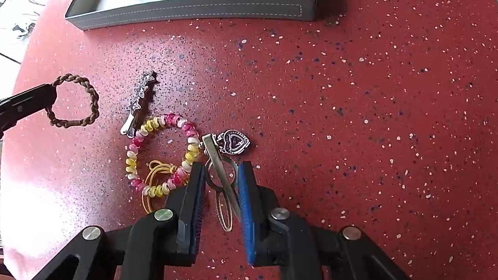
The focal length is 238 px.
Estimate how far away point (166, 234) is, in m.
0.070
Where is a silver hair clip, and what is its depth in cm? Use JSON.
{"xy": [223, 178], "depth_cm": 12.7}
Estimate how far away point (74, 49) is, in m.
0.271
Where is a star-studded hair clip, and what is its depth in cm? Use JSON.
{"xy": [140, 98], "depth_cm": 20.2}
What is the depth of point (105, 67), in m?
0.239
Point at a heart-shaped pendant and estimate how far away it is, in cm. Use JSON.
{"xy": [236, 143], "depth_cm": 17.1}
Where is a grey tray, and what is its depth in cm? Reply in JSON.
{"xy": [195, 12], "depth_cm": 20.5}
